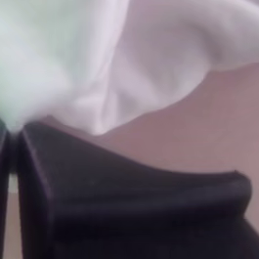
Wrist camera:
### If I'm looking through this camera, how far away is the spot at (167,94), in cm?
~14.8 cm

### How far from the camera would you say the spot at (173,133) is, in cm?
~16.8 cm

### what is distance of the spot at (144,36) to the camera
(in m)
~0.135 m

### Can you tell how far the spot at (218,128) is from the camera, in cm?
~16.8 cm

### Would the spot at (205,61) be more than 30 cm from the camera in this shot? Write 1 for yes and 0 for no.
0

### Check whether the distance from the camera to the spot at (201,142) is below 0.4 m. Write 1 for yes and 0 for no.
1

